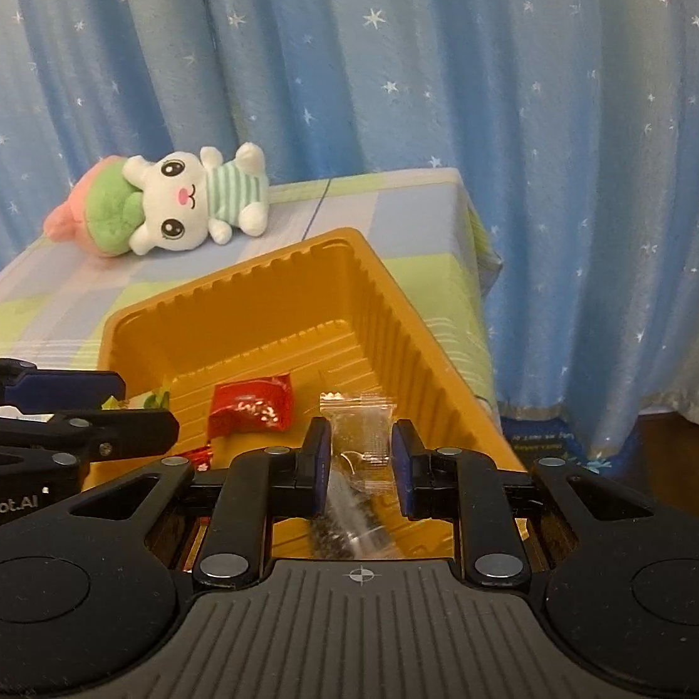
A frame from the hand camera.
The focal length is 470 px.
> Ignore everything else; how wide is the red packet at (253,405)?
Approximately 3.5 cm.
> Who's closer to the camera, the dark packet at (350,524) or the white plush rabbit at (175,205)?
The dark packet.
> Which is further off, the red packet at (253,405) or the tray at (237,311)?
The tray.
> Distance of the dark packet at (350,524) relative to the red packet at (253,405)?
Approximately 10.6 cm.
